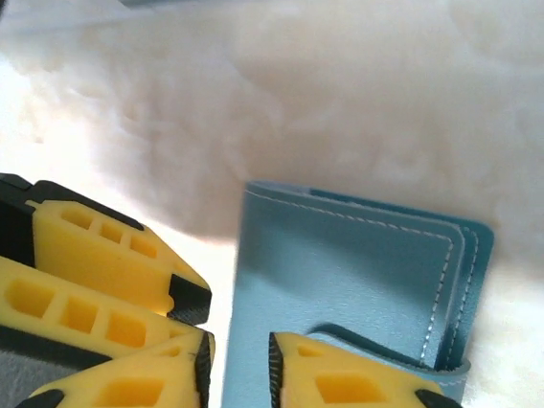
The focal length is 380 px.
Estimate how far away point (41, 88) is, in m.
0.226
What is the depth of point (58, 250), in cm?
11.6
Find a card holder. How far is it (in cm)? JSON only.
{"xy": [376, 280], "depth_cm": 10.7}
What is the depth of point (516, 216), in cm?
10.5
